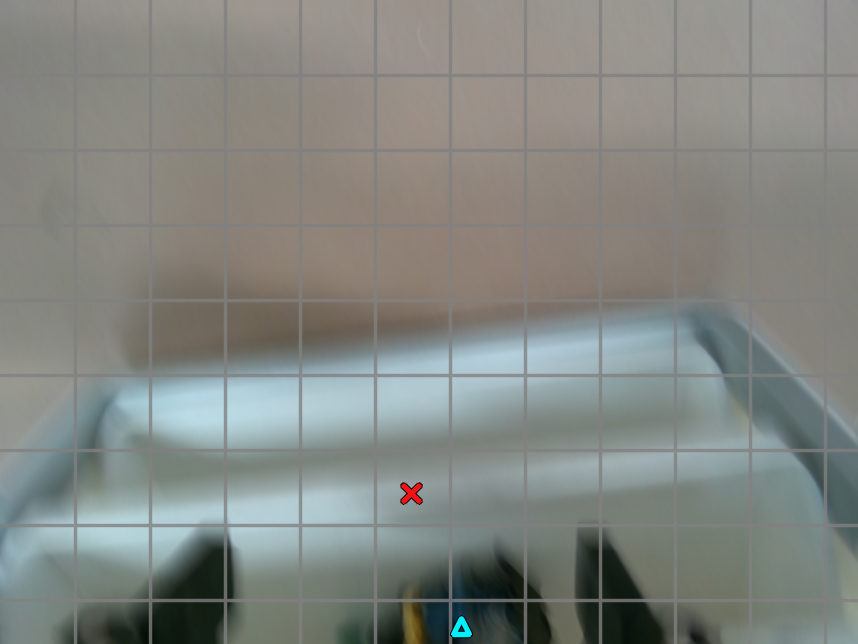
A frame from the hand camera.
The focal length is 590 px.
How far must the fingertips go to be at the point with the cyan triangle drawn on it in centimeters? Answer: 4.5
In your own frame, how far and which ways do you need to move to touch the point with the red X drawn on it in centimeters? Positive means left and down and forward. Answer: (0.0, -1.6, 1.9)
